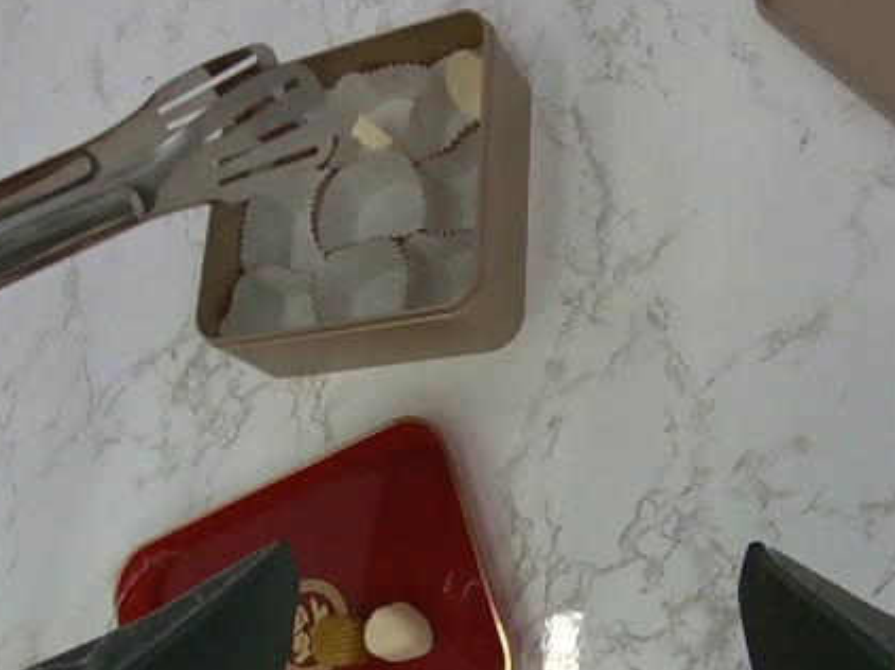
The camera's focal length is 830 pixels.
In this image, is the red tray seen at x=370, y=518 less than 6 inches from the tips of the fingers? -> No.
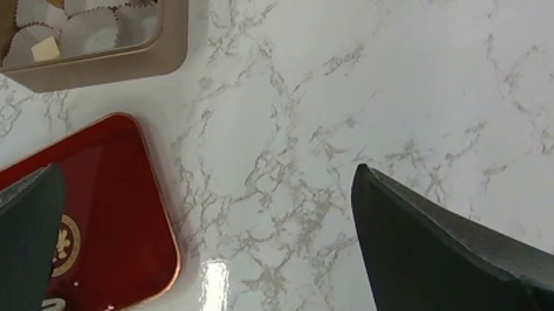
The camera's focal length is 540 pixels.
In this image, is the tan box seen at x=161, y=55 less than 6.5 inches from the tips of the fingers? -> No.
